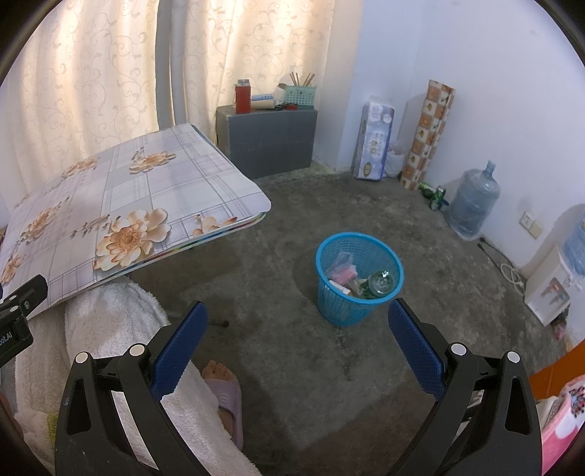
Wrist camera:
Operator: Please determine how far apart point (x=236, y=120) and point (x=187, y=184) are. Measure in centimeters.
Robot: ~79.3 cm
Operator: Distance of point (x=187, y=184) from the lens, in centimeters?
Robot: Somewhere near 33.6 cm.
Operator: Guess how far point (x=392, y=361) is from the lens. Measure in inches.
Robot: I'd estimate 23.1 in.
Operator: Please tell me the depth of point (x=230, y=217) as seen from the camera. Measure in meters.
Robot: Around 0.282 m.
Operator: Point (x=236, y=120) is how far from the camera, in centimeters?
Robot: Point (x=236, y=120) sits about 94.1 cm away.
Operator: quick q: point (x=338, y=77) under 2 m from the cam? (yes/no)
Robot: yes
